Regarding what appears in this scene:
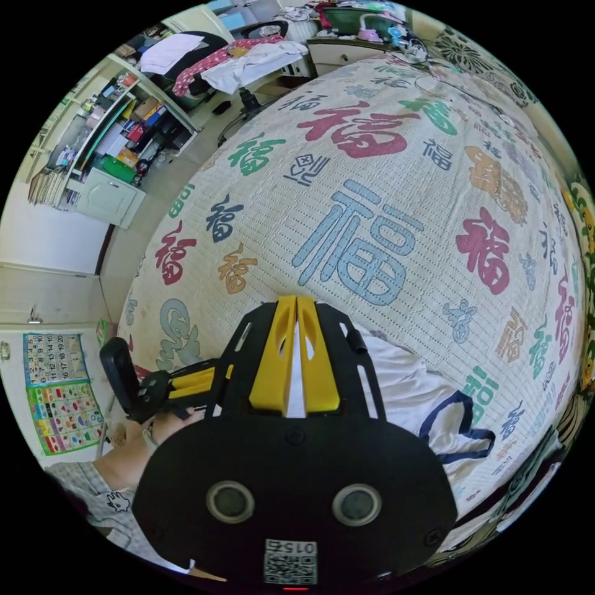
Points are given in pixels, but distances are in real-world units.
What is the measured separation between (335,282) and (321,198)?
0.104 meters

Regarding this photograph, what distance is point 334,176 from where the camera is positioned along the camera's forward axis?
18.3 cm

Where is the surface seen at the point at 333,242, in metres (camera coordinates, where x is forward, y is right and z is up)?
(0.183, 0.038, 0.065)

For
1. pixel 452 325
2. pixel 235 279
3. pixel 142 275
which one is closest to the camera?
pixel 452 325

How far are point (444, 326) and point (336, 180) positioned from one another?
21.3 cm

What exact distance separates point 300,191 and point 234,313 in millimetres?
175

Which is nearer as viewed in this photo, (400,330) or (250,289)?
(400,330)

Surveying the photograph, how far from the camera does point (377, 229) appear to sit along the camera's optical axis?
17.2cm

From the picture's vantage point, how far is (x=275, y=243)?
199mm

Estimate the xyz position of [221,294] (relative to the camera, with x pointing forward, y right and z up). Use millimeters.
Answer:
(216, -102, 10)

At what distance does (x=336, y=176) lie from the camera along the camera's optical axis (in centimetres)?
18.3

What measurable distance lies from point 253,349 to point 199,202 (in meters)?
0.288

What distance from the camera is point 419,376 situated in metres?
0.153

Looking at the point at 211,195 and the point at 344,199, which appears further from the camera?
the point at 211,195

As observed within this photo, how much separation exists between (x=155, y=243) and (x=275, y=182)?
0.855ft

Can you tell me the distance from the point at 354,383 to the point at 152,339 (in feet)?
1.162

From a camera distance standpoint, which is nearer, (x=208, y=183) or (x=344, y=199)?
(x=344, y=199)

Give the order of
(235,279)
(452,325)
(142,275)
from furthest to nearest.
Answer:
(142,275), (235,279), (452,325)

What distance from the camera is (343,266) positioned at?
181mm

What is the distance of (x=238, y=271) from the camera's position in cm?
21.0

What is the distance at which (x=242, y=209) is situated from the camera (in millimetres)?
214

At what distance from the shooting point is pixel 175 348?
0.239m

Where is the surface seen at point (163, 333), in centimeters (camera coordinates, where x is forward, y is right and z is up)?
(24.7, -23.4, -5.4)
